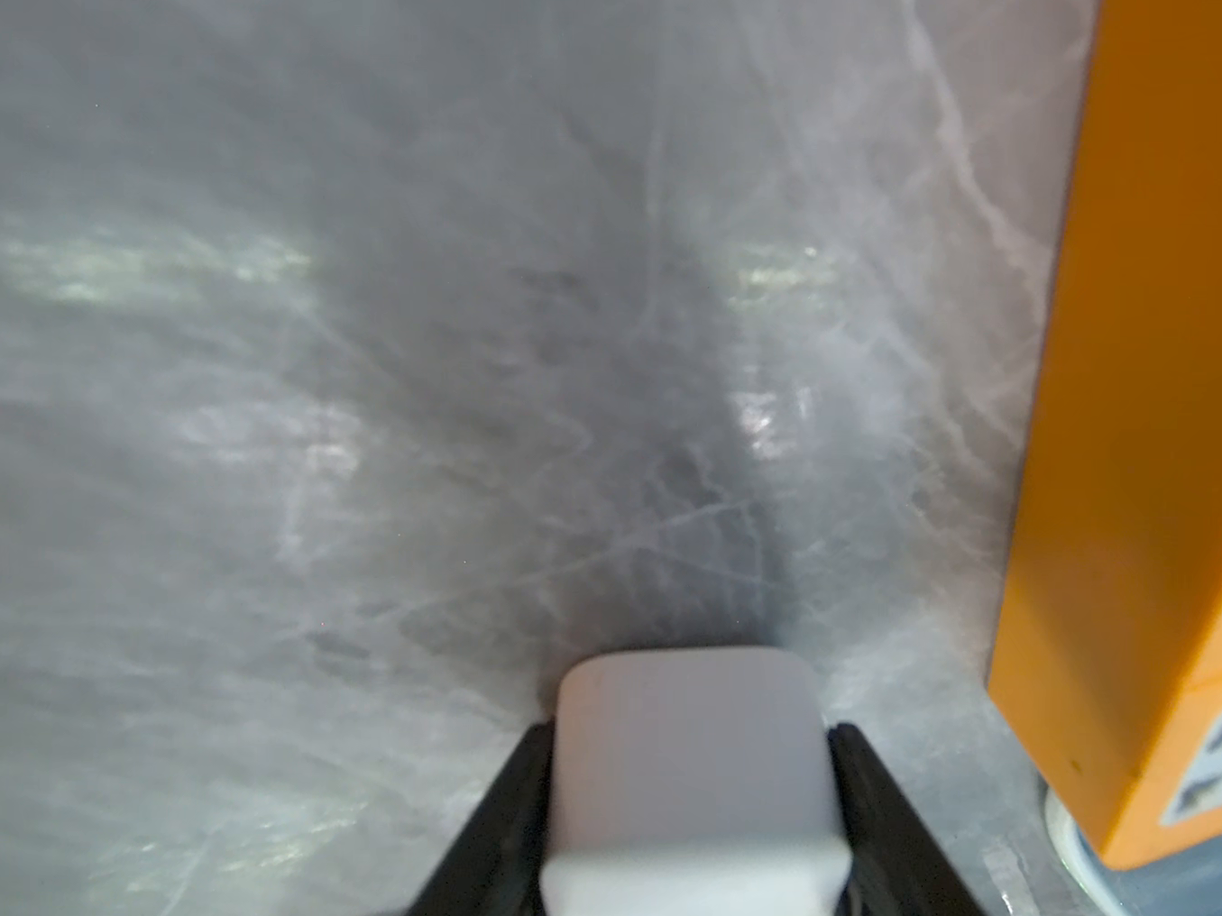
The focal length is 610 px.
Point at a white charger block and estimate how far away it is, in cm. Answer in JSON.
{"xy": [694, 867], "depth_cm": 7.3}
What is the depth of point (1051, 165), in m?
0.07
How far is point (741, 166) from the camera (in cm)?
6.1
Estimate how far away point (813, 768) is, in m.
0.08
